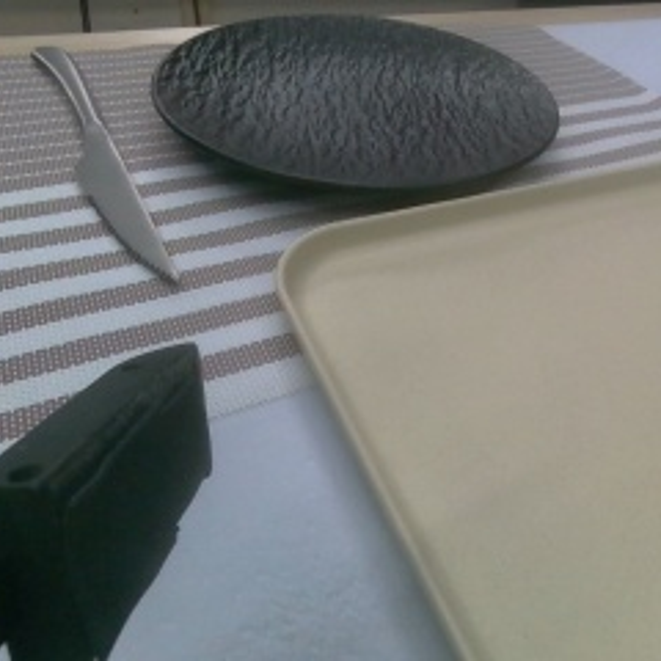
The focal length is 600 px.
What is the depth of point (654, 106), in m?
0.391
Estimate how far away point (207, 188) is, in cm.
26.9
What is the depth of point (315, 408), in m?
0.191
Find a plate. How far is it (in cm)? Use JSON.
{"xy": [356, 95], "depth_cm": 33.7}
